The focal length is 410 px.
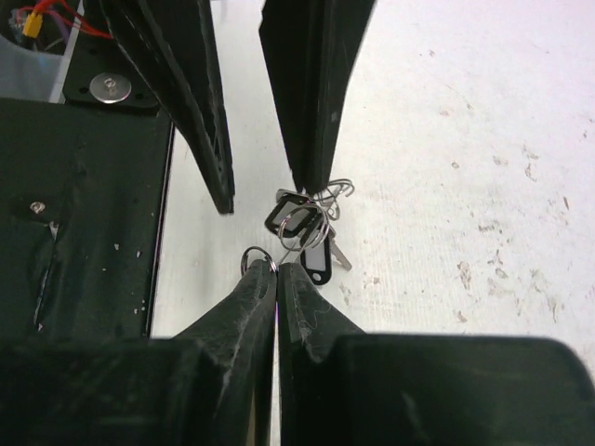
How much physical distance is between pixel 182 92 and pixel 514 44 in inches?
18.61

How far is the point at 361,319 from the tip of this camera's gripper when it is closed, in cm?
14.8

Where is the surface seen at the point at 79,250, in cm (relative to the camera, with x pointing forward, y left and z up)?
(25.4, 14.0, -1.8)

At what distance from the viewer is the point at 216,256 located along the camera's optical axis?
10.78 inches

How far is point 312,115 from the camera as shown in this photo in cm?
12.6

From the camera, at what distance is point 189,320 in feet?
0.83

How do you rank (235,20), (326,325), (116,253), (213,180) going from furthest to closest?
(235,20) > (116,253) > (213,180) > (326,325)

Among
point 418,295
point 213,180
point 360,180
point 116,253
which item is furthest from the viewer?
point 360,180

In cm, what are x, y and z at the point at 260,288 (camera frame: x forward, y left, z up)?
(11.4, 1.0, -1.8)

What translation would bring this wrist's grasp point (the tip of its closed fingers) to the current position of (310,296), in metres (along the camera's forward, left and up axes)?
(-0.042, -0.011, -0.002)

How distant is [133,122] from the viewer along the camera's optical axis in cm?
30.2

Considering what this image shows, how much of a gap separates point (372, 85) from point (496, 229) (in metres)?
0.17

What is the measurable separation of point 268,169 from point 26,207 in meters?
0.17

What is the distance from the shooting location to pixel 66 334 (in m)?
0.23

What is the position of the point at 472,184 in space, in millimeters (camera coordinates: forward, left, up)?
(354, -152, 34)

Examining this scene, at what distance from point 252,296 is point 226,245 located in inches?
6.95

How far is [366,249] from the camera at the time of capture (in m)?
0.30

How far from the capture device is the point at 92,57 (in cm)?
31.5

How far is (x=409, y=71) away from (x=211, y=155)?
336 mm

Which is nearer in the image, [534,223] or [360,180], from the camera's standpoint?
[360,180]

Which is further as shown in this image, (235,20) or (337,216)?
(235,20)

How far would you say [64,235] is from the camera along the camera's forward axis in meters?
0.26

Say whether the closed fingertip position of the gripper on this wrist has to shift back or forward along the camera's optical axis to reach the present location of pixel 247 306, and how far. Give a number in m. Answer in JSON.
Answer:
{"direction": "back", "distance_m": 0.050}

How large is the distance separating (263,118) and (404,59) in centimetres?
17.0

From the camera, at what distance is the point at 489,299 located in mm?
309

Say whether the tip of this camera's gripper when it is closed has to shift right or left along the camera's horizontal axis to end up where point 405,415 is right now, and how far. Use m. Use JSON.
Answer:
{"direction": "right", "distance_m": 0.016}

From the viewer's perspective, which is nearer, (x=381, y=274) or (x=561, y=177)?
(x=381, y=274)
